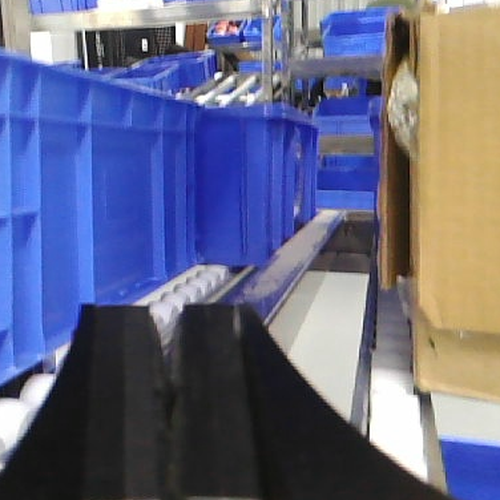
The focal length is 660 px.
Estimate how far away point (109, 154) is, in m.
0.448
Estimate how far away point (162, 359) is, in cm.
9.9
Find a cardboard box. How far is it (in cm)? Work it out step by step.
Location: (491, 238)
Edges: (484, 9), (484, 396)
Size in pixels = 396 - 9 = 387 px
True size: about 18.4 cm
Depth = focal length * true size / size in pixels = 660 * 18.4 / 387 = 31.4 cm
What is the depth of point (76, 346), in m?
0.101
